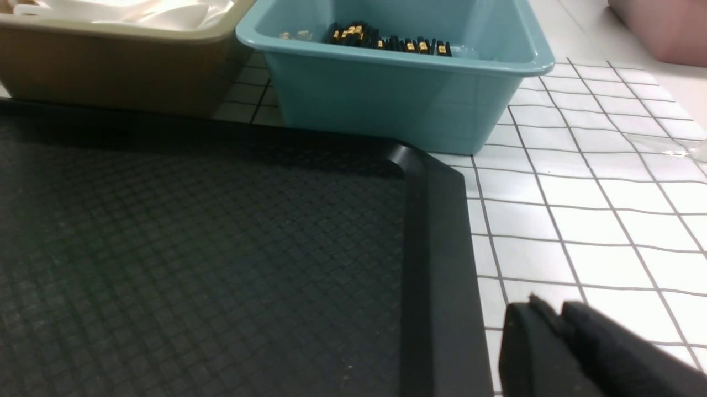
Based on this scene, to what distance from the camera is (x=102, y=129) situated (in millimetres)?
404

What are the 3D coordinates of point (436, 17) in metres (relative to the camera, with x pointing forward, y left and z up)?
(0.579, -0.084, 0.219)

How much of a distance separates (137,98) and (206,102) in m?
0.052

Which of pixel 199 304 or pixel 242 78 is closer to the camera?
pixel 199 304

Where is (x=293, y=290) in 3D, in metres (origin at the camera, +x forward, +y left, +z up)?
(0.281, 0.040, -0.047)

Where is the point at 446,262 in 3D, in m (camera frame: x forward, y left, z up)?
(0.273, -0.045, -0.030)

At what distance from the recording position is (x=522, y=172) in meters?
0.403

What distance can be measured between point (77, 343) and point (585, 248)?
0.305 m

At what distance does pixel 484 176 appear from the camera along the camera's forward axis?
1.299ft

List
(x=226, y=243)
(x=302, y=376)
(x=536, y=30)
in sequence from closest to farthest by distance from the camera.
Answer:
1. (x=302, y=376)
2. (x=226, y=243)
3. (x=536, y=30)

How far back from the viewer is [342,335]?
258mm

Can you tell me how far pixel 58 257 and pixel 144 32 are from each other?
160 mm

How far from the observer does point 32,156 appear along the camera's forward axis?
373 mm

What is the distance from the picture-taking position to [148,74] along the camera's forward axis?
0.374 metres

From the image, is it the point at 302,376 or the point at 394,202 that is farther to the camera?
the point at 394,202

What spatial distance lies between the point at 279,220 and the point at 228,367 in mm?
111

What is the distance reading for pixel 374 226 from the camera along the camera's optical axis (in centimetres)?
32.8

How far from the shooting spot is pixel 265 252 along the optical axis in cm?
30.5

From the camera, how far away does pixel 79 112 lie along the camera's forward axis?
40.3 cm

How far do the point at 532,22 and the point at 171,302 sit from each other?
1.116 ft

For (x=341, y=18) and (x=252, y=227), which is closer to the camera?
(x=252, y=227)

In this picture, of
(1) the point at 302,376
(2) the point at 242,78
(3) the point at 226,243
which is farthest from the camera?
(2) the point at 242,78

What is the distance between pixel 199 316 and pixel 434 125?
0.743 ft
